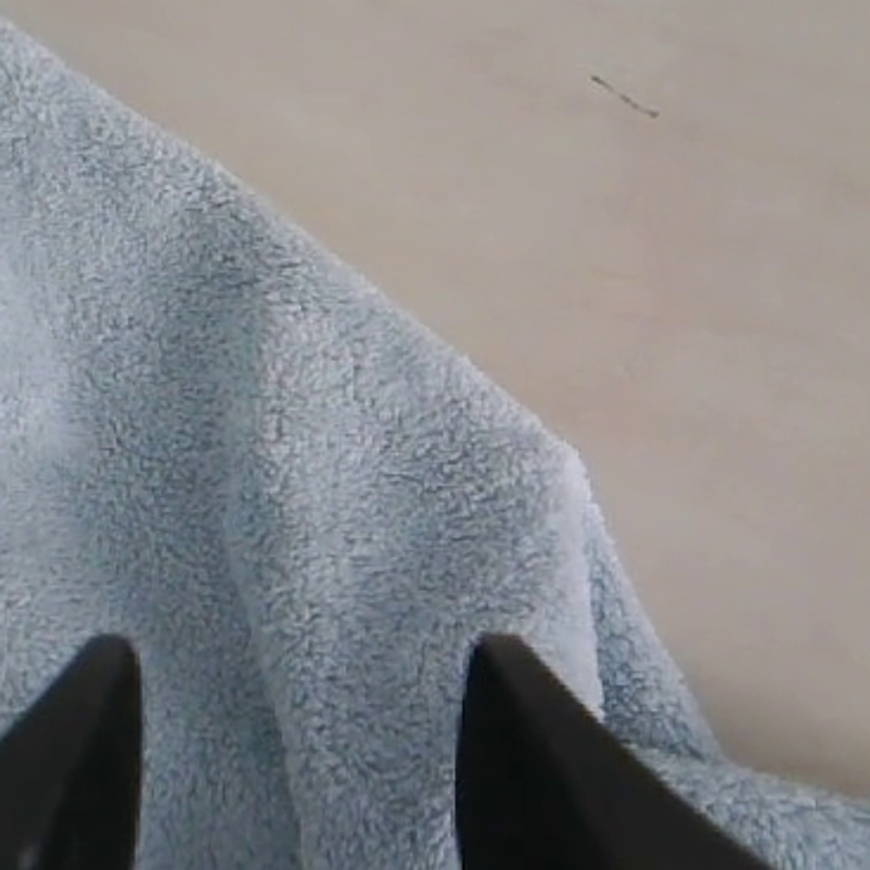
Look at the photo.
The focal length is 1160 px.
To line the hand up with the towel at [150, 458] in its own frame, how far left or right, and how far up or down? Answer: Left 3.8 cm, then down 4.3 cm.
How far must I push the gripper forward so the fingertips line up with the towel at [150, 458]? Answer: 16.9 cm.
